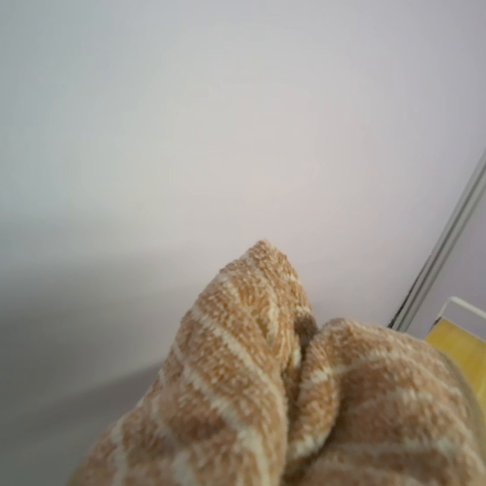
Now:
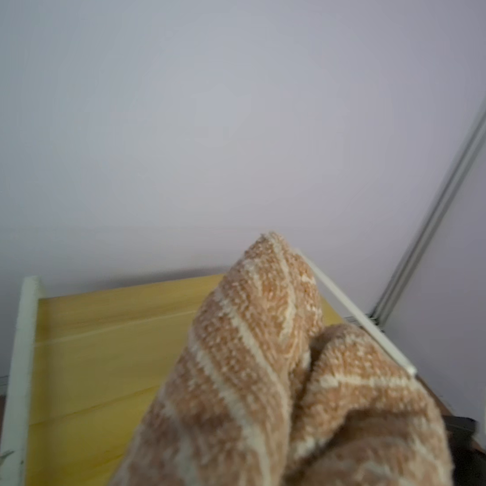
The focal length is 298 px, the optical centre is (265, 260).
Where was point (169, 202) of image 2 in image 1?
[216, 251]
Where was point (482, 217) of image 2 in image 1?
out of view
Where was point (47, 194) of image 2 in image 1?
[29, 270]
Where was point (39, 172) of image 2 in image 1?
[15, 234]
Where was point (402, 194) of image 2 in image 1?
[437, 204]
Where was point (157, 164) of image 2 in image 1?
[206, 198]
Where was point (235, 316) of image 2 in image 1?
moved
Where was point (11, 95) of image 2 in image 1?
out of view
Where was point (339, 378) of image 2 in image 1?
moved
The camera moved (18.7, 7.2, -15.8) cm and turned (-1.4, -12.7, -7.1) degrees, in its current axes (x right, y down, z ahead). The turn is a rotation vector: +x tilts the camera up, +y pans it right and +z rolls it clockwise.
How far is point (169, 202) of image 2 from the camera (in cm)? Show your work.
Same point in image 1: (216, 251)
Lens distortion: small
Corrected for the turn = (216, 251) rotated by (1.4, 12.7, 7.1) degrees = (284, 242)
Disparity in x = 284 - 169 = 115 px
Pixels from centre = 284 - 265 = 19 px
Depth = (focal length * move right - pixels from centre * move ahead) / disparity = (298 * 18.7 - 19 * (-15.8)) / 115 = (5572.6 - (-300.2)) / 115 = 5872.8 / 115 = 51.1 cm
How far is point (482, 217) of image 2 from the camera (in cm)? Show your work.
Same point in image 1: out of view, so can't triangulate
Depth by eye ~ 65.6 cm
